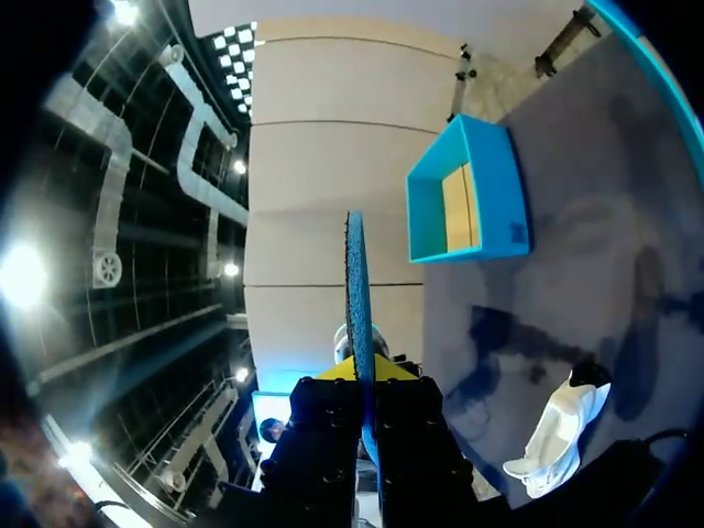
what is distance of the surface at [393, 310] to the camera
Reply in plain English.

The distance from the camera to the surface at [393, 310] is 2.01 m.

So is the surface at [217, 200] further from the camera than 2 m, would you say?

Yes

How far does the camera sit from the surface at [319, 336]? Reply in plain English.

Judging by eye, the surface at [319, 336] is 1.93 m from the camera.

Check whether the distance from the camera to the surface at [527, 334] is below 0.8 m.

Yes

which one closer to camera, the surface at [501, 439] or the surface at [542, 141]? Reply in plain English.

In the depth comparison of the surface at [501, 439] and the surface at [542, 141], the closer one is the surface at [542, 141].

If I'm looking through this camera, how far away is the surface at [321, 283]? Reply in plain English.

The surface at [321, 283] is at a depth of 1.88 m.

how far apart the surface at [217, 200] and the surface at [501, 439]
Reply in plain English.

The surface at [217, 200] and the surface at [501, 439] are 5.85 m apart.

